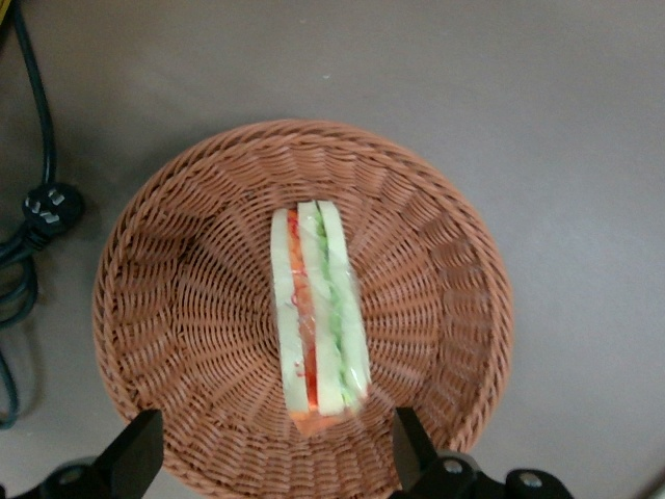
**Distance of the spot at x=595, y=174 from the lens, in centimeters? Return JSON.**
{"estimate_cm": 31.0}

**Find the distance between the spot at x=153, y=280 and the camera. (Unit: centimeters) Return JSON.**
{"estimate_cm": 30.2}

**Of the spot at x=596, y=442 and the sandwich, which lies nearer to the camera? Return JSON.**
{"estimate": "sandwich"}

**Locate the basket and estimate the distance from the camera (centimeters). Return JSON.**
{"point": [167, 301], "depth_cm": 31.9}

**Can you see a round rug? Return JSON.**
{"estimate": false}

